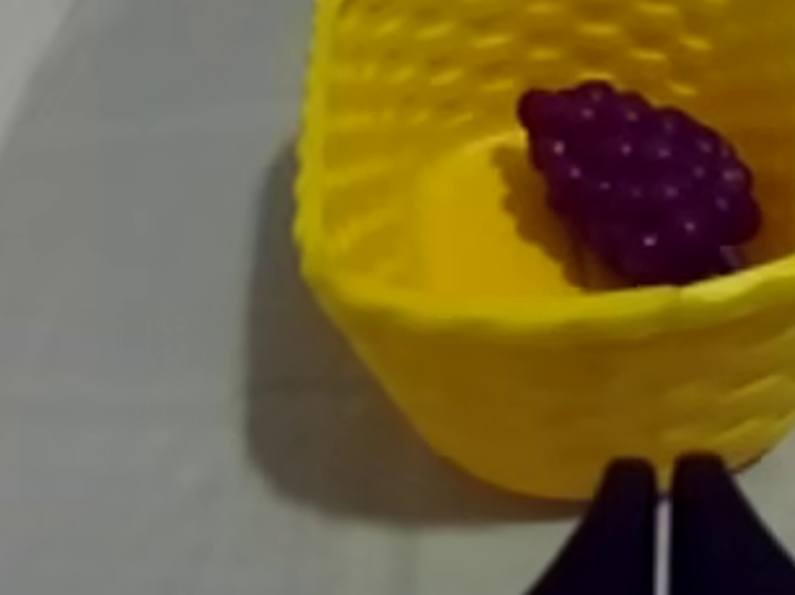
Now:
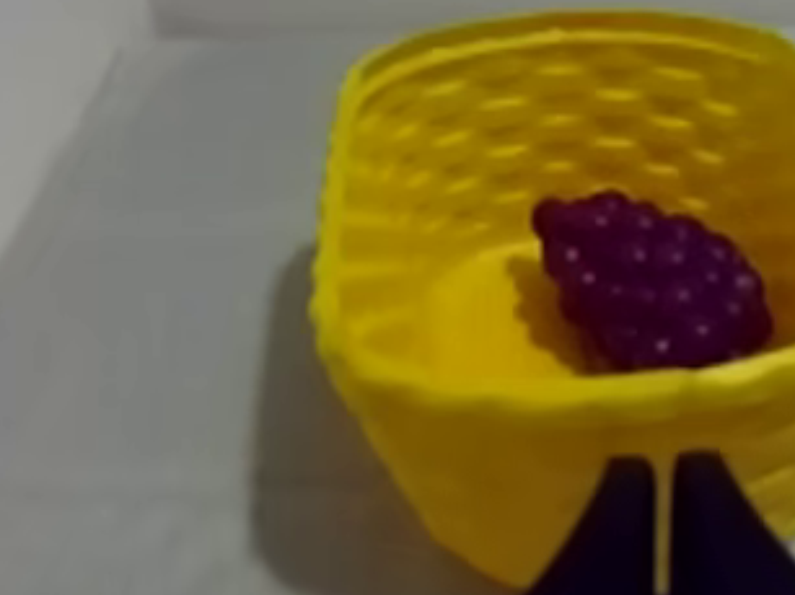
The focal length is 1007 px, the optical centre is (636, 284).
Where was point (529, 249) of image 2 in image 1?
[515, 139]
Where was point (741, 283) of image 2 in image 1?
[729, 177]
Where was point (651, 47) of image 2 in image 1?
out of view
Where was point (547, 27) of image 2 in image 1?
out of view
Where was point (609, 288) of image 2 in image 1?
[597, 183]
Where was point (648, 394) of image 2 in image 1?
[633, 312]
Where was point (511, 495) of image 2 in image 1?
[500, 408]
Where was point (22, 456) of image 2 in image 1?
[17, 376]
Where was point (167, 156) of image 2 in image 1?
[149, 54]
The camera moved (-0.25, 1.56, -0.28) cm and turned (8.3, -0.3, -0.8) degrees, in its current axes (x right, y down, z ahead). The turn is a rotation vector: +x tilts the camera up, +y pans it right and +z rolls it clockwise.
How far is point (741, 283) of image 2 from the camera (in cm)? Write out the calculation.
Same point in image 1: (729, 177)
Lens distortion: small
With the camera's turn undone = (729, 177) rotated by (-8.3, 0.3, 0.8) degrees = (734, 325)
Parallax in y = 325 - 283 = 42 px
Pixels from centre = 325 - 284 = 41 px
Depth = (focal length · move down - pixels from centre · move ahead) / parallax = (1007 · 1.56 - 41 · (-0.28)) / 42 = (1570.92 - (-11.48)) / 42 = 1582.4 / 42 = 37.7 cm
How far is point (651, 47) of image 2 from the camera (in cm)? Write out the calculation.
Same point in image 1: out of view, so can't triangulate
Depth ≈ 43.8 cm
